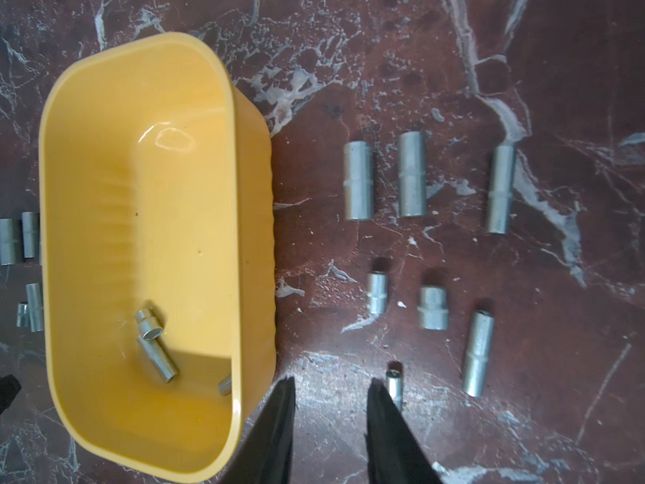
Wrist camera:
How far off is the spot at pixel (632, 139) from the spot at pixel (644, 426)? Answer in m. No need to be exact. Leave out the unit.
0.14
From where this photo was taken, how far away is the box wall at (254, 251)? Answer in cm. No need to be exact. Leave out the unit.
17
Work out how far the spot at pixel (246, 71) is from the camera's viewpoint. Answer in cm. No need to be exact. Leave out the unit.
22
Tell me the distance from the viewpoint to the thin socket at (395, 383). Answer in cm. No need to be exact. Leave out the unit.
18
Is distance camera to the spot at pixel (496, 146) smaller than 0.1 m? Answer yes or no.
no
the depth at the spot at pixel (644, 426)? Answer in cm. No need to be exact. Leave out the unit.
14
